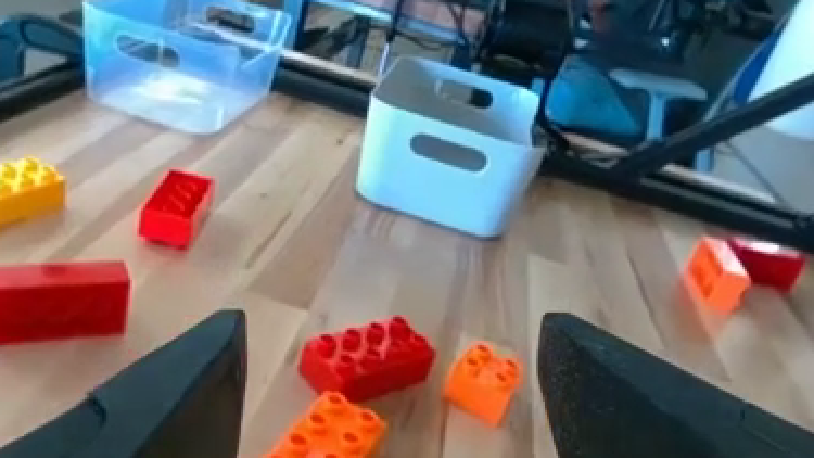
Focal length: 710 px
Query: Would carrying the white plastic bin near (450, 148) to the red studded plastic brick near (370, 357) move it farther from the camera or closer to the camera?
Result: closer
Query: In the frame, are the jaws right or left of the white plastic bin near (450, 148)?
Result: left
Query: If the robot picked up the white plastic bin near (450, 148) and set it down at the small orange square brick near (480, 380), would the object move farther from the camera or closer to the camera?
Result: closer
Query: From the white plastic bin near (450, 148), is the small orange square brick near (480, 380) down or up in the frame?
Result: down
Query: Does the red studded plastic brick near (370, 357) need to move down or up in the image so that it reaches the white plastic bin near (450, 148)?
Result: up
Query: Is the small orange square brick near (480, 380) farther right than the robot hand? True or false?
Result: true
